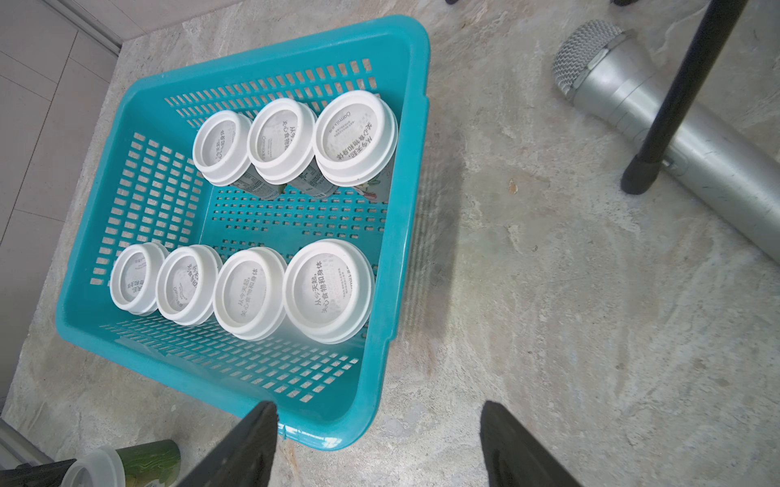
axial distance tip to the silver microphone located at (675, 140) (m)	0.132
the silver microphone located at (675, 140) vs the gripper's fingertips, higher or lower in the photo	higher
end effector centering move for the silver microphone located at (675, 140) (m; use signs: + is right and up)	[0.194, 0.072]
